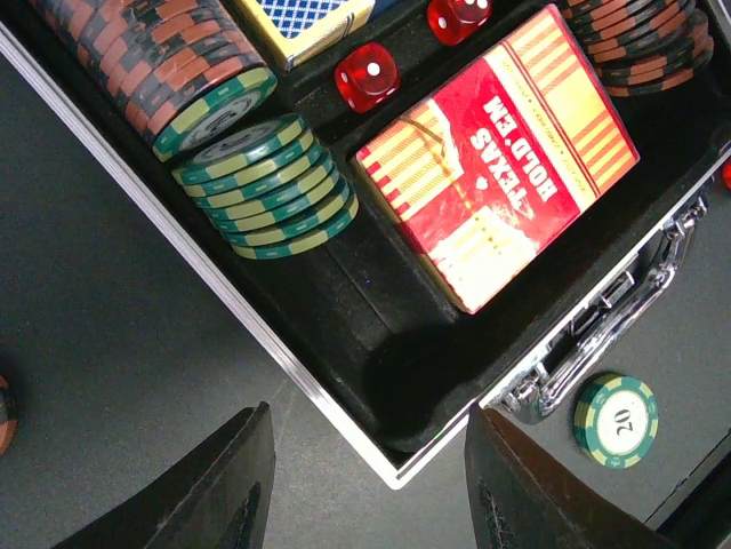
from the camera's view, the red deck seen at (x=497, y=149) is, relative to the loose chip seen at (x=616, y=419), on the left.
Considering only the image's vertical axis, the way the red deck seen at (x=497, y=149) lies from the loose chip seen at (x=616, y=419) is up.
